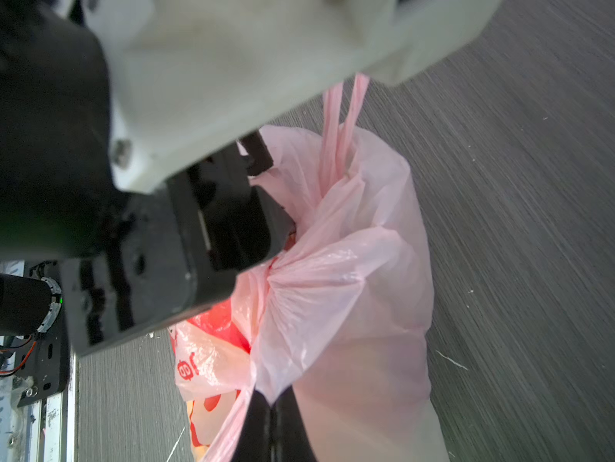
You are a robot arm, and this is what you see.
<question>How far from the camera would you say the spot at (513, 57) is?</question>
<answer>0.308 m</answer>
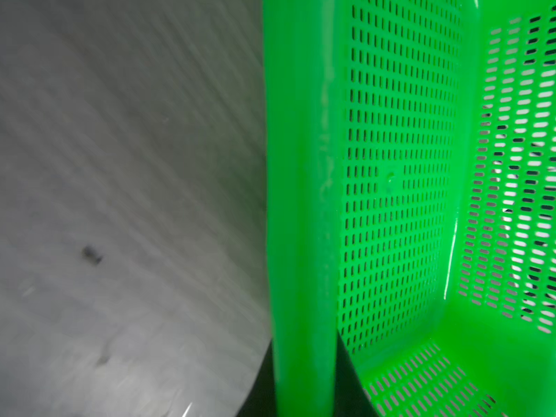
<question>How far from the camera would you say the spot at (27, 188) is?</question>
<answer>0.101 m</answer>
